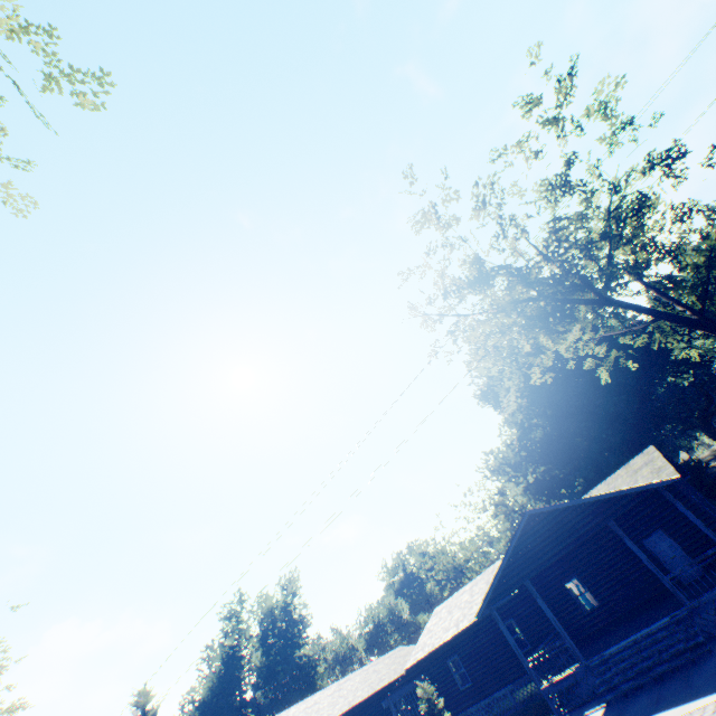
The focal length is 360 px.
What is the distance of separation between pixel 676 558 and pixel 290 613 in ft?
255

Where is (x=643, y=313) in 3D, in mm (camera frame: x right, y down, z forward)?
(12763, -1973, 15984)

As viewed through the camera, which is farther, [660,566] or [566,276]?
[660,566]

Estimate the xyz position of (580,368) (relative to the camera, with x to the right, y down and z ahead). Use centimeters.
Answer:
(2503, 120, 4034)

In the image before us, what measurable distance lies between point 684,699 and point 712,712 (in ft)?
6.25

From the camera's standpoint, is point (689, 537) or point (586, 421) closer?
point (689, 537)

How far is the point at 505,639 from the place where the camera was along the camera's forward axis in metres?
22.0

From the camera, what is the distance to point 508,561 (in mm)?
18234

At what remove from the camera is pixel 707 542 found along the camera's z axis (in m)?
17.0

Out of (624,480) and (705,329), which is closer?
(705,329)

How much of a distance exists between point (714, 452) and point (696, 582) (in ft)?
118

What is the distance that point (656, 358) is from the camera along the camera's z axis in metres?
43.0

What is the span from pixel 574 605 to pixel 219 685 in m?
80.3

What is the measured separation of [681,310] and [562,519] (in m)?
10.6

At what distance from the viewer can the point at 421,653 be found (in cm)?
2442

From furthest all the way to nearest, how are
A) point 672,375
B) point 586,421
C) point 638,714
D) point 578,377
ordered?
point 672,375, point 578,377, point 586,421, point 638,714

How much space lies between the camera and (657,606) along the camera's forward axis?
16.8 meters

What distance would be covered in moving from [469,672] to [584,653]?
29.7 feet

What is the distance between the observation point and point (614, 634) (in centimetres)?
1697

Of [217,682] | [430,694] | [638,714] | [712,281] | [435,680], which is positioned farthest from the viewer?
[217,682]

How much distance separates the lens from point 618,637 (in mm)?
16219

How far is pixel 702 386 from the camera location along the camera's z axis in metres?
66.2

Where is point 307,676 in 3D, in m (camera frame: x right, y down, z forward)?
(-9.59, 59.96, 67.44)
